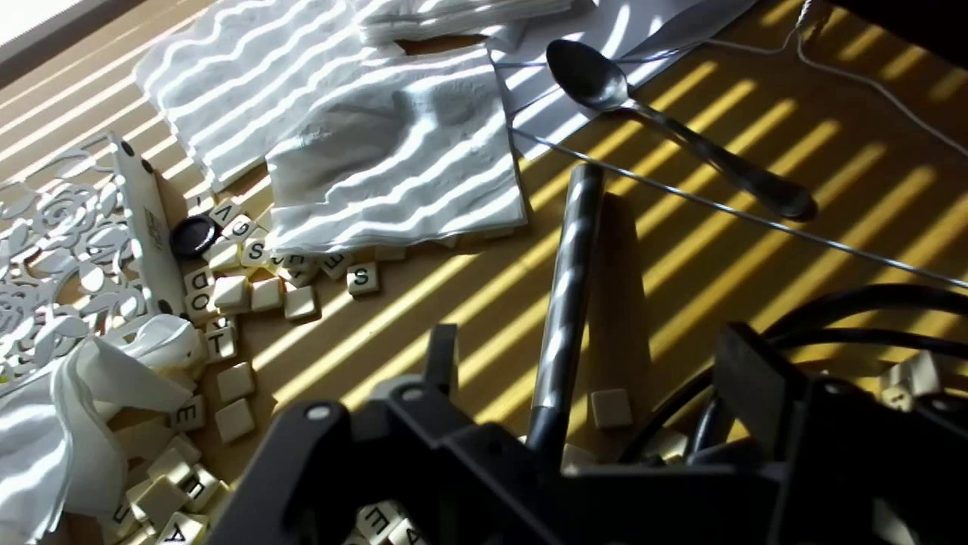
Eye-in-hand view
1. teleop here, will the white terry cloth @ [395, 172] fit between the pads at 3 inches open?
No
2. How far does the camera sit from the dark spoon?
The depth is 14.6 inches.
